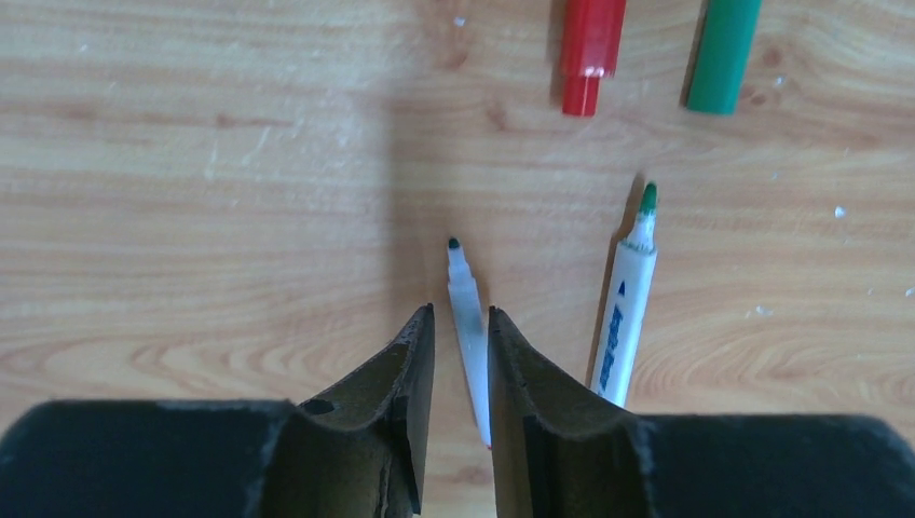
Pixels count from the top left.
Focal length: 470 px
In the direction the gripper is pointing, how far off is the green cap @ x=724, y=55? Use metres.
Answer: about 0.038 m
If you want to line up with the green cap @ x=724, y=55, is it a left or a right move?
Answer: right
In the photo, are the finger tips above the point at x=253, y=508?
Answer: yes
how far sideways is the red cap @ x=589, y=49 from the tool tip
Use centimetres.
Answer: right: 3.2 cm
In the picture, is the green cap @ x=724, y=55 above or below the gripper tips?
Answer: above
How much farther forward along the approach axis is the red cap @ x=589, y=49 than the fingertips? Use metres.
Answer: about 0.033 m
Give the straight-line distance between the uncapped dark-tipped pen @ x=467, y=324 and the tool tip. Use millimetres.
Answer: about 8 mm
